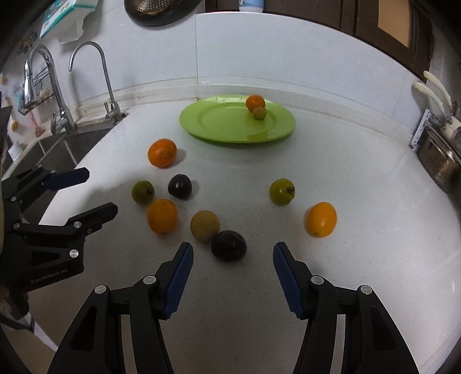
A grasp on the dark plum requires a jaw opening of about 3 cm.
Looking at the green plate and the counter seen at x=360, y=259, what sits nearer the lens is the counter.
